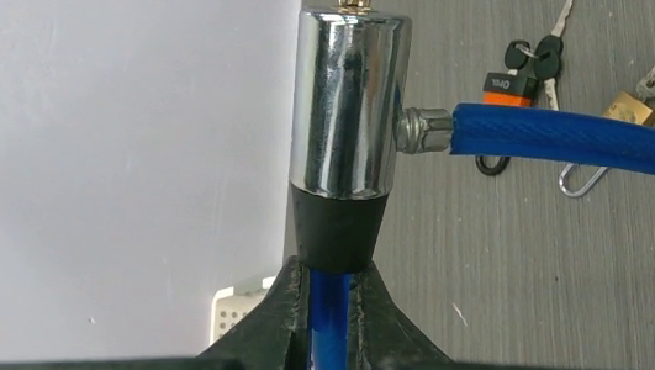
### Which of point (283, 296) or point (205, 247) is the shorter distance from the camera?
point (283, 296)

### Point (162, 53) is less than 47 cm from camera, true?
No.

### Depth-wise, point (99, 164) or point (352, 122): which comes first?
point (352, 122)

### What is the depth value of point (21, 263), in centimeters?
60

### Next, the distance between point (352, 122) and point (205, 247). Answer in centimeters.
63

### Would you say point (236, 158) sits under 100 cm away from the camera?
Yes.

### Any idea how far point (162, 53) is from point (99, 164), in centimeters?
18

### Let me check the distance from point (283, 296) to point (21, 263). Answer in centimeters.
60

